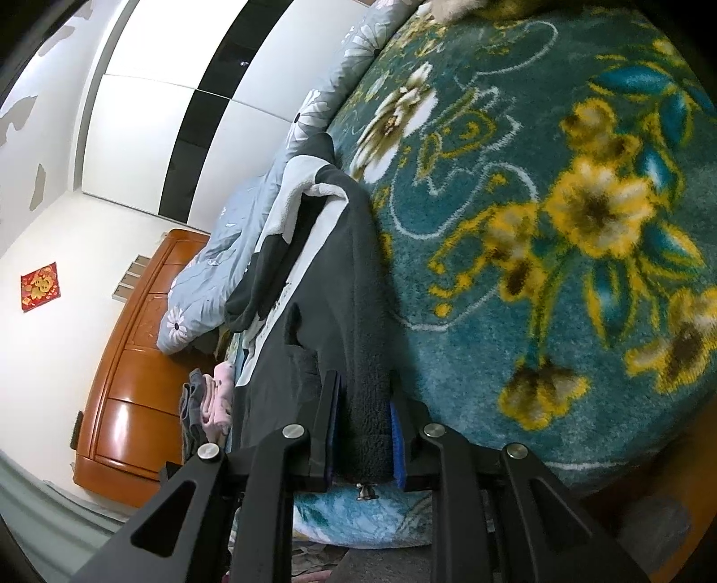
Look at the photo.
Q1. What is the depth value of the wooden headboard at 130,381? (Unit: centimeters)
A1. 85.3cm

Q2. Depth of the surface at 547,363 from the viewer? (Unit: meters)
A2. 0.070m

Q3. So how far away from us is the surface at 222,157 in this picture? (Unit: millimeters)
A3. 1572mm

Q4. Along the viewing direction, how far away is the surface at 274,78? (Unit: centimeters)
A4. 125.6cm

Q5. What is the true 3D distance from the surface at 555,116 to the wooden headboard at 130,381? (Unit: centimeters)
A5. 138.4cm

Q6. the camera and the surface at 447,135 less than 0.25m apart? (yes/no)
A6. Yes

